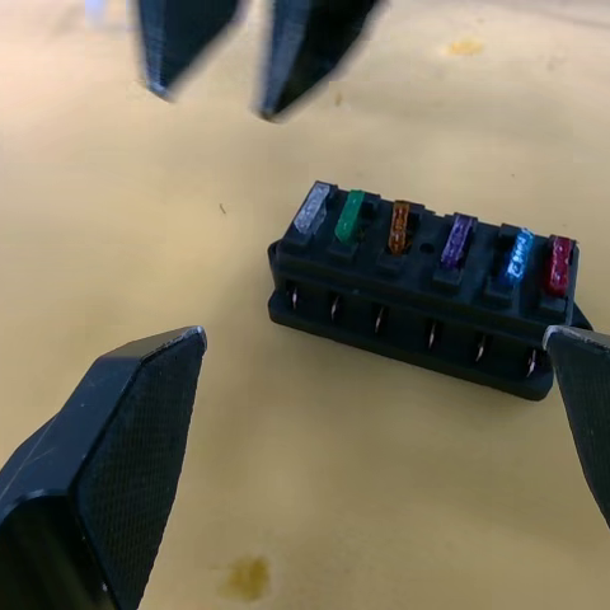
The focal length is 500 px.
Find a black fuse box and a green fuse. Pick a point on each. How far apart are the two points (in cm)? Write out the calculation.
Black fuse box: pixel (458, 323), depth ≈ 14.3 cm
Green fuse: pixel (347, 223), depth ≈ 15.4 cm
Offset across the image ≈ 4.4 cm
Depth offset = 15.4 − 14.3 = 1.1 cm
Total distance = √(offset across the image² + depth offset²) = √(4.4² + 1.1²) = 4.5 cm
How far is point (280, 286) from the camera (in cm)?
16.2
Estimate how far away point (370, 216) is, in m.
0.160
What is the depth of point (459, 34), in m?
0.273
